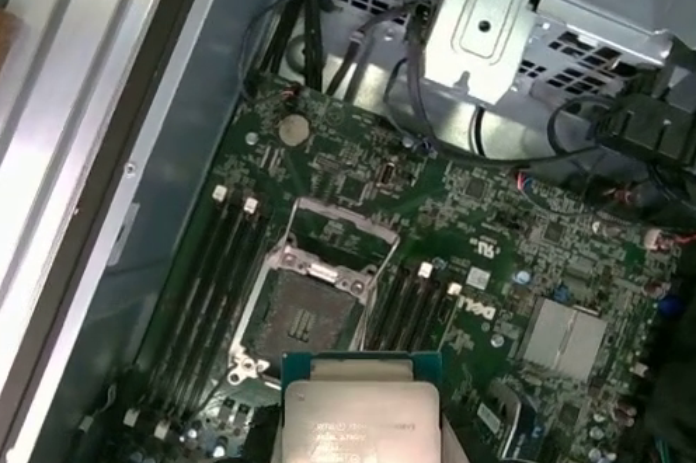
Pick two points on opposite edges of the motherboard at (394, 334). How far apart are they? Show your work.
Actual size ~ 30.9 cm
Opposite edges: (177, 254), (634, 422)
Size in pixels = sqrt((634 - 177)**2 + (422 - 254)**2) = 487 px
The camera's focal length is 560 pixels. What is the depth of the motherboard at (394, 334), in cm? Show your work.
Depth = focal length * actual size / size in pixels = 560 * 30.9 / 487 = 35.5 cm
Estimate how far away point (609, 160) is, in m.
0.361
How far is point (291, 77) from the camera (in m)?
0.379
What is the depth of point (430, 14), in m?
0.301
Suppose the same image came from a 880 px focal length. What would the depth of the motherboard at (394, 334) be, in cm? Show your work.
Depth = focal length * actual size / size in pixels = 880 * 30.9 / 487 = 55.8 cm
